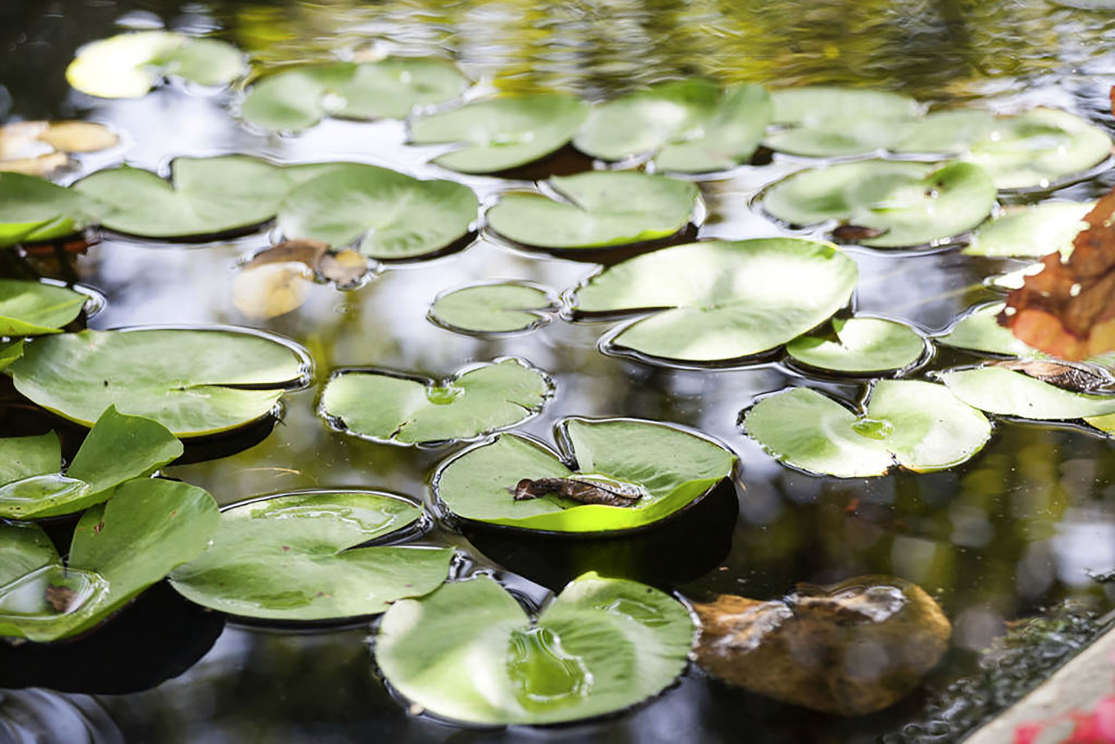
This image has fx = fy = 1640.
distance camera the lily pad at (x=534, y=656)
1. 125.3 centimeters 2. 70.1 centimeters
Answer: 2
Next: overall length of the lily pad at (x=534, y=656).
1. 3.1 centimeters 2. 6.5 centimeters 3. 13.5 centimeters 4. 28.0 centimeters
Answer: 3
